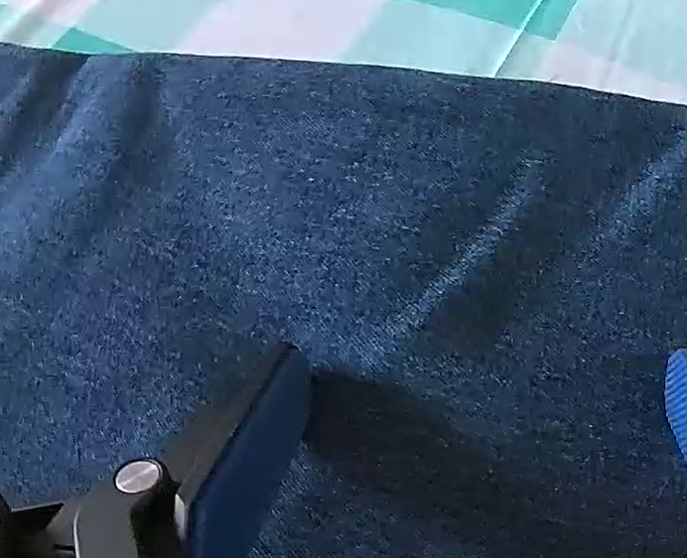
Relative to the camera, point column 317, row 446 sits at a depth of 12 cm.
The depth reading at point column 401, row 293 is 13 cm.
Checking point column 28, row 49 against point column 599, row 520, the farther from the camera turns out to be point column 28, row 49.
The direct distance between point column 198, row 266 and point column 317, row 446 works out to 5 cm.
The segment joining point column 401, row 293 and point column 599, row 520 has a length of 6 cm.
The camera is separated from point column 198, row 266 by 14 cm.
